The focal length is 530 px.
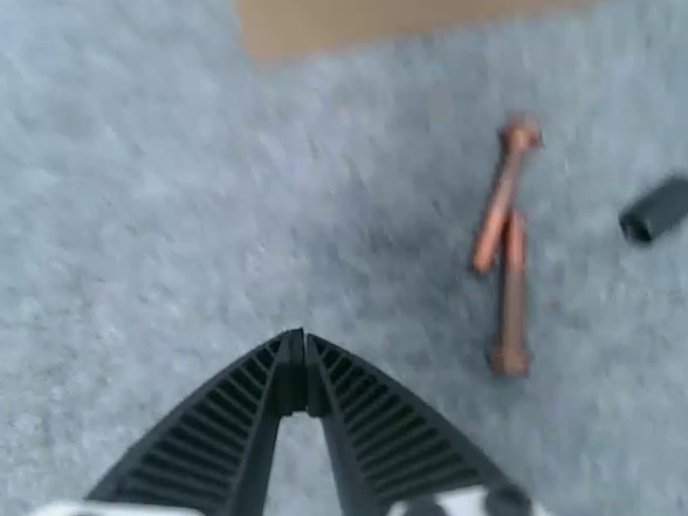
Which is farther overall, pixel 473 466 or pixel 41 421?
pixel 41 421

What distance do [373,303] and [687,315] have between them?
140mm

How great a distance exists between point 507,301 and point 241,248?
12.0cm

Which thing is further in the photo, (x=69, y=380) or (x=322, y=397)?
(x=69, y=380)

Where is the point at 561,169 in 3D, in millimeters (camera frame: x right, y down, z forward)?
(102, -42, 252)

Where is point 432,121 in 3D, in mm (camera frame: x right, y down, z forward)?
(43, -66, 255)

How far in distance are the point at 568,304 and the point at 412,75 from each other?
13.1 centimetres

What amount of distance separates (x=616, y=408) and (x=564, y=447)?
2.8cm

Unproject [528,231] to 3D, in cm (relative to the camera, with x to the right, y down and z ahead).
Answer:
(8.5, -1.2, 24.5)

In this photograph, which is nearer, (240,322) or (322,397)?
(322,397)

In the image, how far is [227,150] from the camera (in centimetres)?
25.0

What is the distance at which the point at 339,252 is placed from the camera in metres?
0.241

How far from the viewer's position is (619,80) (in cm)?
26.2

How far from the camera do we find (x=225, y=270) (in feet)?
0.780

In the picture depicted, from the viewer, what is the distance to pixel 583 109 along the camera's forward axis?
0.258m

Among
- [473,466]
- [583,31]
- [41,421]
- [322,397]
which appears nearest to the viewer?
[473,466]

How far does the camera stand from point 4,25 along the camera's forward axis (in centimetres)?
26.1

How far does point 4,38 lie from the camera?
0.852 ft

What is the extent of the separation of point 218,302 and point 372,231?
77 mm

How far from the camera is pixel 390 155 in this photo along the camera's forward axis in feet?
0.824

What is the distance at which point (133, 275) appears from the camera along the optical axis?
0.236m

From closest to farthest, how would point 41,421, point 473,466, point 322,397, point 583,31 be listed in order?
point 473,466, point 322,397, point 41,421, point 583,31

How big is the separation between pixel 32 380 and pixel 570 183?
0.257 meters
